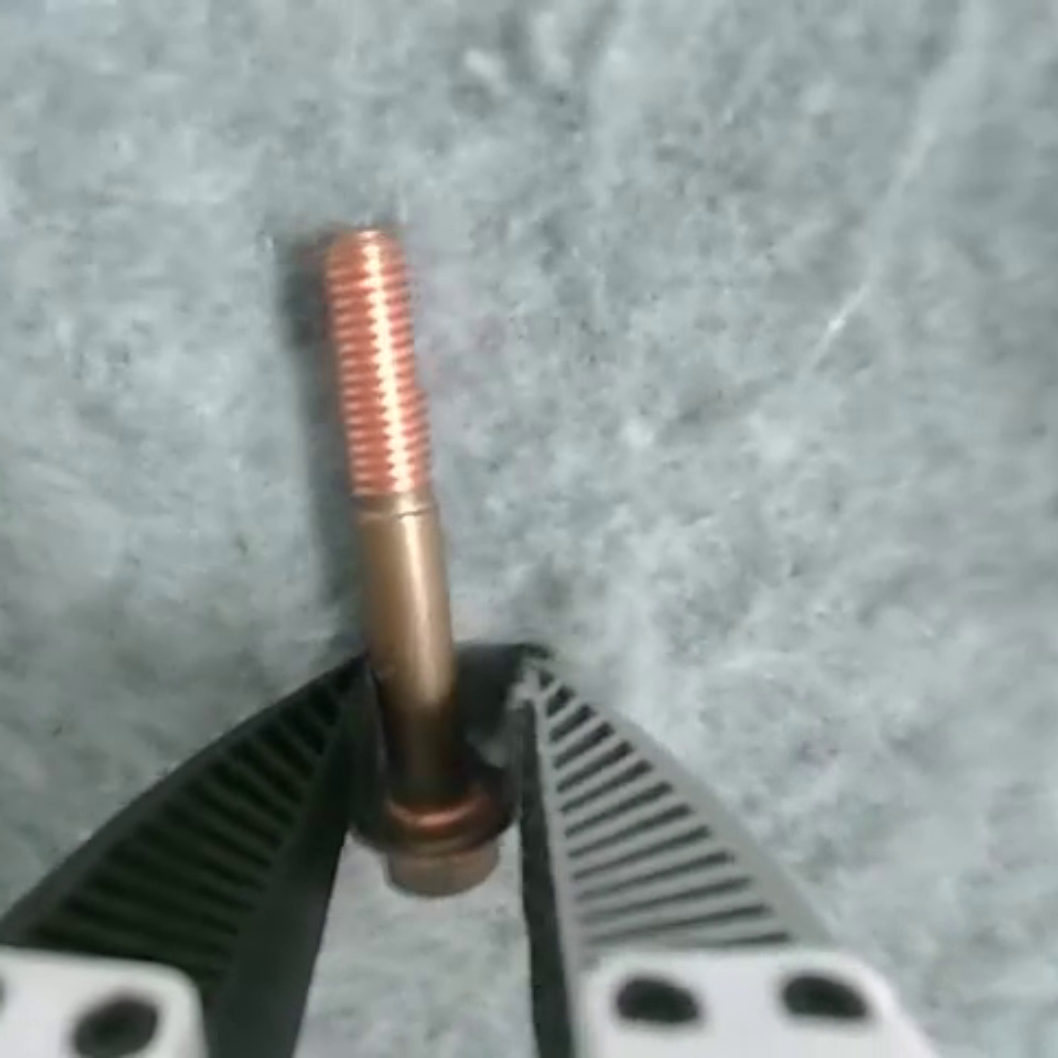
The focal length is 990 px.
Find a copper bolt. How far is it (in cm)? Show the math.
Pixel: (441, 814)
Endpoints: (376, 232), (448, 892)
Size in pixels = sqrt((448 - 376)^2 + (892 - 232)^2) = 664 px
Actual size ≈ 6.8 cm
Depth = focal length * actual size / size in pixels = 990 * 6.8 / 664 = 10.1 cm
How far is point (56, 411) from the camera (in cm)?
10.1
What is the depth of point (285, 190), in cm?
9.2
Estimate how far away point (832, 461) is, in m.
0.10
